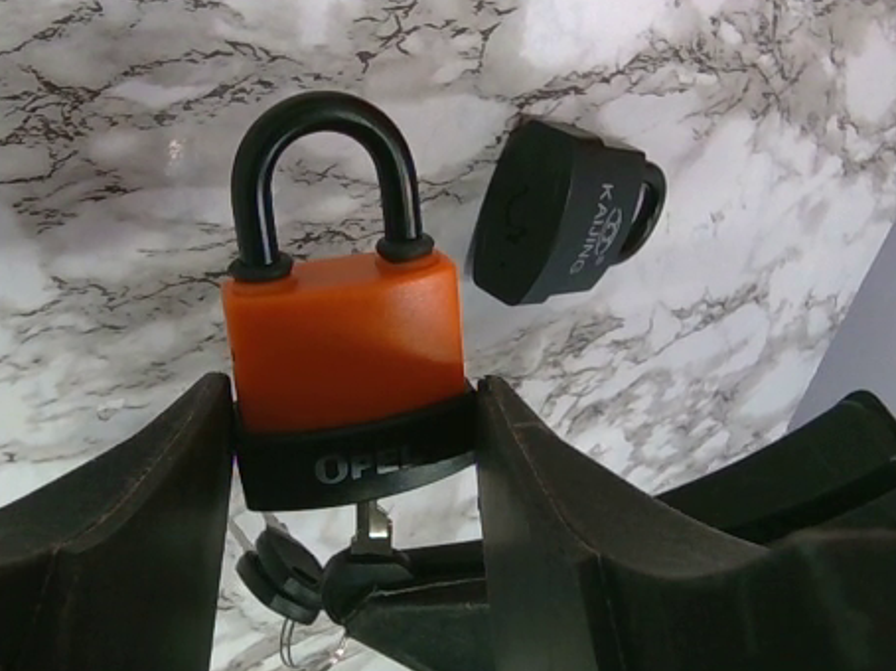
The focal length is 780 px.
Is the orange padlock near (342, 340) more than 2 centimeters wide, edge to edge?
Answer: yes
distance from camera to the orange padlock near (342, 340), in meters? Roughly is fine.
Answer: 0.13 meters
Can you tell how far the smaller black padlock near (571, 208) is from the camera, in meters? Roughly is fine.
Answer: 0.23 meters
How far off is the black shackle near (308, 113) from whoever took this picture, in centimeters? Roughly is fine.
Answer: 12 centimeters
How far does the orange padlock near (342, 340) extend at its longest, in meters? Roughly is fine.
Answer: 0.06 meters
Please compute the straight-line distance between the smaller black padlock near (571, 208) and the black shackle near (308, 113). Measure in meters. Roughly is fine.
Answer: 0.13 meters
